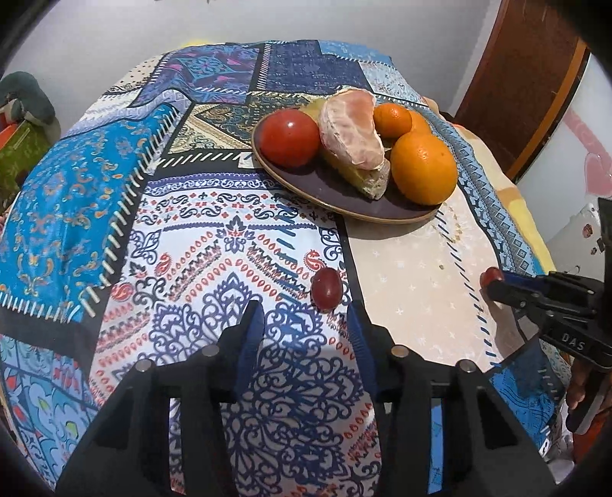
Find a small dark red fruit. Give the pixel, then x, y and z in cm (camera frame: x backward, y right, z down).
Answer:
(326, 288), at (-13.4, 1.2, 2.4)

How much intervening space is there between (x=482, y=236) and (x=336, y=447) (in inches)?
9.25

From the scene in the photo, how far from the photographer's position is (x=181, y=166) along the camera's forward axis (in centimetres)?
18.6

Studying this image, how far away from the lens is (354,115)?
0.527 feet

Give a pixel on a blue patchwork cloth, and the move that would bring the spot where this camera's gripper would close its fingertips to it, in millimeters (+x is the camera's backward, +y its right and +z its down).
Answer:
(214, 237), offset (-24, -63, -41)

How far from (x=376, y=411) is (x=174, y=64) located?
50.7 cm

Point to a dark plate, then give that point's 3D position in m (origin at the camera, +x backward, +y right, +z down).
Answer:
[328, 190], at (-0.183, 0.018, -0.044)

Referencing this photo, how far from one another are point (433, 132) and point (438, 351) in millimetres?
321

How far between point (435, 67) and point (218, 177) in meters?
2.01

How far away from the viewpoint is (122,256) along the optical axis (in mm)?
133

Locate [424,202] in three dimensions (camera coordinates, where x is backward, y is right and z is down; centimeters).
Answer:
(-17.2, 9.5, -3.6)

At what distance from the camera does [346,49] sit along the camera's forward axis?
411 millimetres

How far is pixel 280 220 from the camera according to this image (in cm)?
17.1

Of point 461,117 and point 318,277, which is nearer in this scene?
point 318,277

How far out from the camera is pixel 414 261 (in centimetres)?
16.7

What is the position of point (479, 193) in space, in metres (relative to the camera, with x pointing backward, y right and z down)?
(-0.235, 0.221, -0.068)

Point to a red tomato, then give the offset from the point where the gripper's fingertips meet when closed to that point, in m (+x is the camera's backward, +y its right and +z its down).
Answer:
[289,137], offset (-0.032, -0.013, -0.116)

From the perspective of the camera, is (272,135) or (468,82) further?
(468,82)

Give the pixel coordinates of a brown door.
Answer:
(520,88)

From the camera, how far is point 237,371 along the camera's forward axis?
0.239 ft

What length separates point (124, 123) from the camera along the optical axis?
19.9 cm

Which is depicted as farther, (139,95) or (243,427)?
(139,95)
